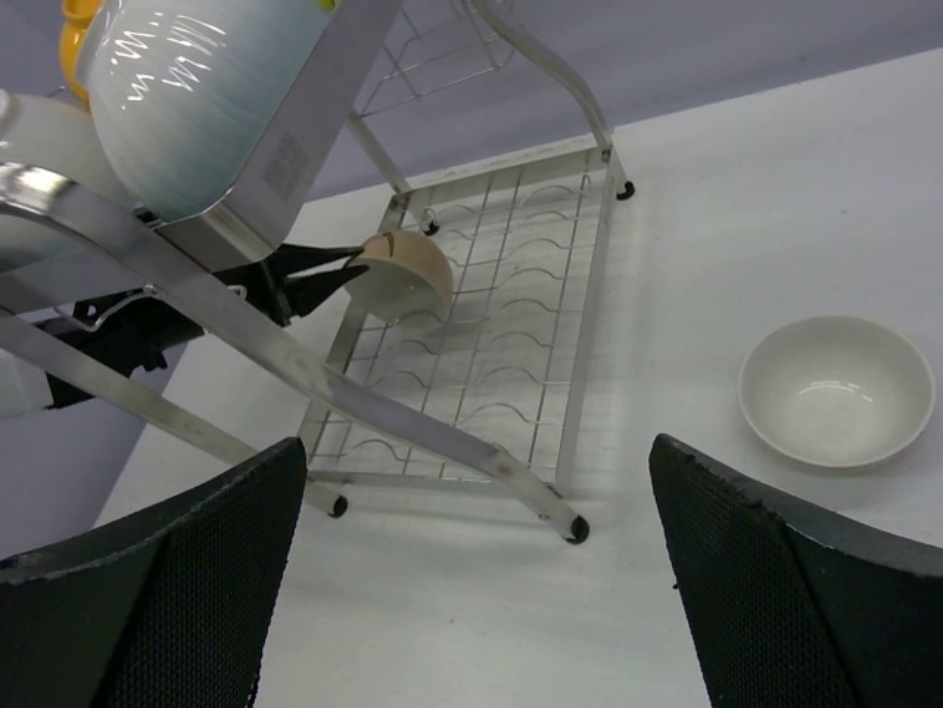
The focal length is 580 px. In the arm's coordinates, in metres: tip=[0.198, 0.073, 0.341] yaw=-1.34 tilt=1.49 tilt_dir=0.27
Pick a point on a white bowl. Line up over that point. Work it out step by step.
White bowl: at (836, 390)
Going straight down, the gripper lands at: (705, 637)
Offset right in the picture ≈ 0.131 m
Offset up in the picture ≈ 0.159 m
Picture right, in the arm's axes = (cos(yaw), sin(yaw)) = (cos(-1.34), sin(-1.34)) = (0.229, -0.973)
Picture up, in the arm's axes = (-sin(yaw), cos(yaw)) = (0.973, 0.229)
Move = offset right * picture right + offset up * picture up = 0.131 * (0.229, -0.973) + 0.159 * (0.973, 0.229) = (0.185, -0.091) m
Target = tip + move = (0.198, 0.073) + (0.185, -0.091) = (0.383, -0.018) m
Length of the move = sqrt(0.185^2 + (-0.091)^2) = 0.206 m
Lined up already (within 0.02 m)? 0.206 >= 0.02, so no
